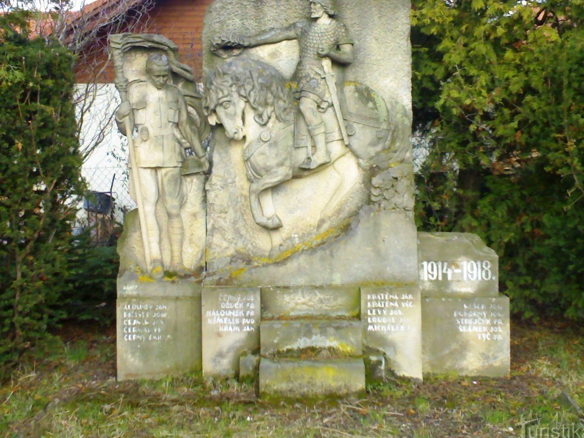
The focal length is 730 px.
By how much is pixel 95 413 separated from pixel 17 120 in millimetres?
2427

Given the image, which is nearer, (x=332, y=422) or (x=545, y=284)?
(x=332, y=422)

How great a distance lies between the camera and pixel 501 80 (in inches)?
284

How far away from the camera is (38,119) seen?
5943mm

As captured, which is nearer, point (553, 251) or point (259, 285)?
point (259, 285)

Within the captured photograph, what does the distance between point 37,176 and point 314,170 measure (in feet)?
7.63

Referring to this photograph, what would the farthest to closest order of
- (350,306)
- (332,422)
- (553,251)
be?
1. (553,251)
2. (350,306)
3. (332,422)

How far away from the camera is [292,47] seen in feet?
20.2

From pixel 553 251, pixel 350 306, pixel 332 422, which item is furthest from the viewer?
pixel 553 251

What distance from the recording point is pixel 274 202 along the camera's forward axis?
20.4 ft

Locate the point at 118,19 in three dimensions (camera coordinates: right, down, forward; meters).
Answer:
(-2.43, -2.80, 10.07)

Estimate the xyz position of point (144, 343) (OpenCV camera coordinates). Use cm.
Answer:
(-124, 105, 617)

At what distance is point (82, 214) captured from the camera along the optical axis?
10843mm

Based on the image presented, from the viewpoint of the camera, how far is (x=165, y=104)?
6.19 metres

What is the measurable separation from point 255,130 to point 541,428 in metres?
3.09

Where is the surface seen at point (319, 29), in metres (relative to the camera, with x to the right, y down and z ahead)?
(0.23, -1.59, 6.05)

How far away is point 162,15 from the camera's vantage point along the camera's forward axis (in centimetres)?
1185

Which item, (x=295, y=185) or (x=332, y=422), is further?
(x=295, y=185)

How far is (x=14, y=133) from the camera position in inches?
232

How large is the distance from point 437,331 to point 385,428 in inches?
55.7

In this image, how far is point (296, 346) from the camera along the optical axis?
5715 mm

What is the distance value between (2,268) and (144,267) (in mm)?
1165

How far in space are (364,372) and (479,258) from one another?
4.86 ft
